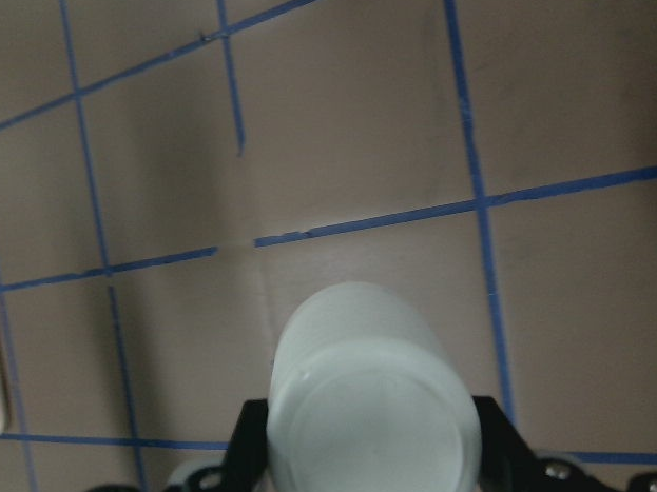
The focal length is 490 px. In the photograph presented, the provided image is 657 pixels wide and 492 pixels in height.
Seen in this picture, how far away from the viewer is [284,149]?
527 mm

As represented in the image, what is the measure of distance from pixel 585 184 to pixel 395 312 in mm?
322

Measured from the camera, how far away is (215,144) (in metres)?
0.563

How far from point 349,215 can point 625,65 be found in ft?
0.886

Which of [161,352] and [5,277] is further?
[5,277]

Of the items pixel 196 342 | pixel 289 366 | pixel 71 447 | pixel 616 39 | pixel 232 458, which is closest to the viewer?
pixel 232 458

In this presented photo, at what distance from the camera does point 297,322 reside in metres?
0.178

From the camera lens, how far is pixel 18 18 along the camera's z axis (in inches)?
26.73

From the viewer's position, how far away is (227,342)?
586 mm

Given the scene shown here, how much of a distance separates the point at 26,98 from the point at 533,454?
784mm

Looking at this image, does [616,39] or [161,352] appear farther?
[161,352]

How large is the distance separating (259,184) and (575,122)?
12.42 inches

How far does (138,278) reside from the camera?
2.081ft

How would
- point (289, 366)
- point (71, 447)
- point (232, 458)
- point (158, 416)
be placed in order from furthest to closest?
point (71, 447)
point (158, 416)
point (289, 366)
point (232, 458)

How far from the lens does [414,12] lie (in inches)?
17.93

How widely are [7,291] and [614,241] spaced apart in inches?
31.84

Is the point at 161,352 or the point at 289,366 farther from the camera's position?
the point at 161,352

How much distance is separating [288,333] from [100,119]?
570 millimetres

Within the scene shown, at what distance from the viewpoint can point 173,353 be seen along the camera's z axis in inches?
24.50

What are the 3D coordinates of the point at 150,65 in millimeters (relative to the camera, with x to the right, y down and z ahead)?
(-214, -217, 591)

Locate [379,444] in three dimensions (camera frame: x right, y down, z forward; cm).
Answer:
(1.4, 5.5, 13.5)

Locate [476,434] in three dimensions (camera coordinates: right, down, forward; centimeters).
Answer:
(4.1, 5.3, 13.7)

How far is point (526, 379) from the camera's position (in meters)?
0.448
